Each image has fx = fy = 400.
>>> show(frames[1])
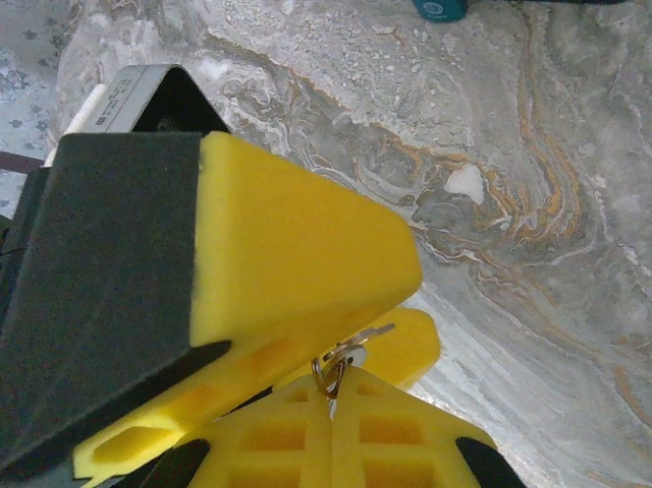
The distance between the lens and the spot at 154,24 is thirty-seven centimetres.
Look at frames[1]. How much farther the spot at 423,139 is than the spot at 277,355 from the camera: sixteen centimetres.
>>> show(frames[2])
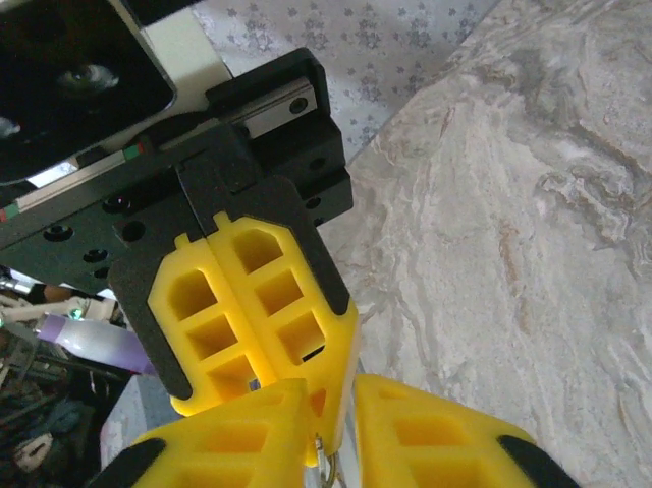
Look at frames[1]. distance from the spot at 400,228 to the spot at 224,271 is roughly three centimetres
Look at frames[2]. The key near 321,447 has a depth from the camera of ten centimetres.
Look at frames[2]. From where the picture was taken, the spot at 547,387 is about thirty-one centimetres away.
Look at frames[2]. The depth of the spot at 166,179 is eleven centimetres.
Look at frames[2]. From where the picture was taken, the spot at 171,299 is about ten centimetres away.
